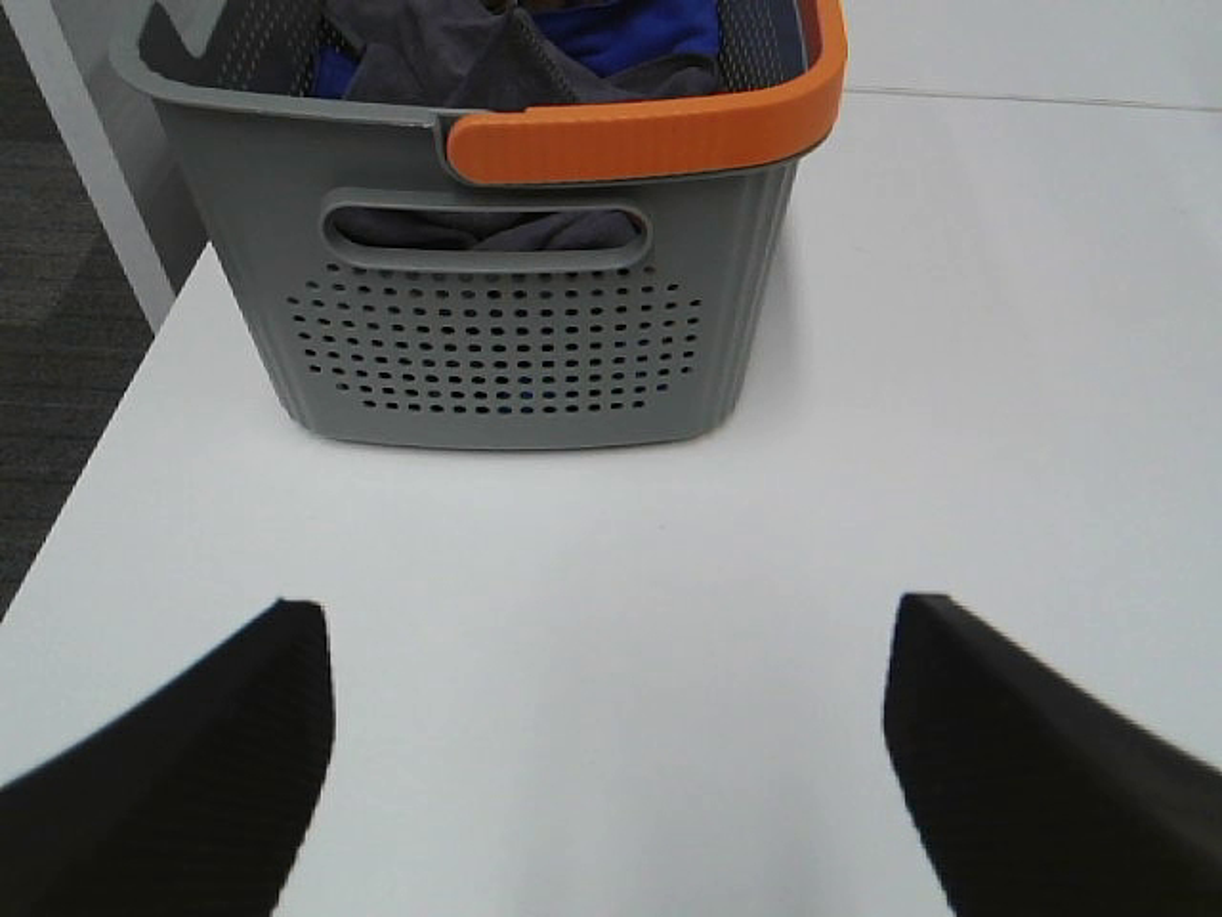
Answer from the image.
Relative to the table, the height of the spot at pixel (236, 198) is fifteen centimetres.
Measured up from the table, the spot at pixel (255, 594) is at zero centimetres.
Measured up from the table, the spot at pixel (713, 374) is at five centimetres.
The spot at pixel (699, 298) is ten centimetres above the table.
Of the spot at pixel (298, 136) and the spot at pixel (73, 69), the spot at pixel (73, 69) is lower.
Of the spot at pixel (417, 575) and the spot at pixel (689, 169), the spot at pixel (689, 169) is higher.
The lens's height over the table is thirty-six centimetres.
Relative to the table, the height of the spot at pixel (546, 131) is nineteen centimetres.
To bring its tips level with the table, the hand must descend twenty-five centimetres.
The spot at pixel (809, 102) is nineteen centimetres above the table.
